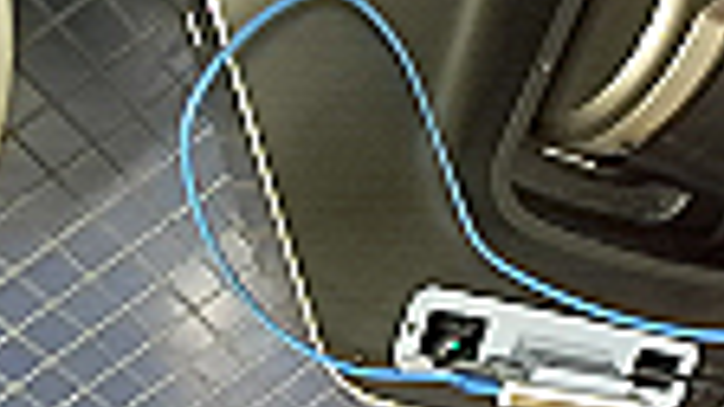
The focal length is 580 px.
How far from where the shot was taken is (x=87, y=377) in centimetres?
67.4

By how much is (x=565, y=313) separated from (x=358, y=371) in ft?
0.47

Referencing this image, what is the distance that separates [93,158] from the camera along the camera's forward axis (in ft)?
1.98

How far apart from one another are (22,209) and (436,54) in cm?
49.6

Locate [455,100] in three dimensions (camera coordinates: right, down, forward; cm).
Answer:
(5.0, -5.5, 31.4)

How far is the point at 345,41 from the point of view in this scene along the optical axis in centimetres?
29.3

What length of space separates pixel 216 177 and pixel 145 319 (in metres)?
0.19

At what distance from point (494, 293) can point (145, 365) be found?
1.645ft

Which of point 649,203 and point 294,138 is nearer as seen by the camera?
point 294,138

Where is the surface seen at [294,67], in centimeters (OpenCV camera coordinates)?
(-3.3, -6.7, 29.0)

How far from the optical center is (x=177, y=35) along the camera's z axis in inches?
22.82

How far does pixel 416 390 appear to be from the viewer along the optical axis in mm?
342

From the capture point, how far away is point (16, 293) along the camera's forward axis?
0.62 m

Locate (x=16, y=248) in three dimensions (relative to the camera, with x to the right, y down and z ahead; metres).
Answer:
(-0.365, 0.048, 0.611)

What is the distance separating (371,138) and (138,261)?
0.44 m

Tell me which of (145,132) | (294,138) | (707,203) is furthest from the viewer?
(145,132)

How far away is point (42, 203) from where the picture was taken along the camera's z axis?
603 mm

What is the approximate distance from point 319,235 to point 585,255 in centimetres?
15.3

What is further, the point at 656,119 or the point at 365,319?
the point at 365,319

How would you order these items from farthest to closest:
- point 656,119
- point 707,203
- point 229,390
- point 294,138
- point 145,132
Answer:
point 229,390
point 145,132
point 707,203
point 294,138
point 656,119

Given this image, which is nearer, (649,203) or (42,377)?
(649,203)

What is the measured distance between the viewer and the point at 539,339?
0.36 metres

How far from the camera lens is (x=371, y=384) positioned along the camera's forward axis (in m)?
0.34
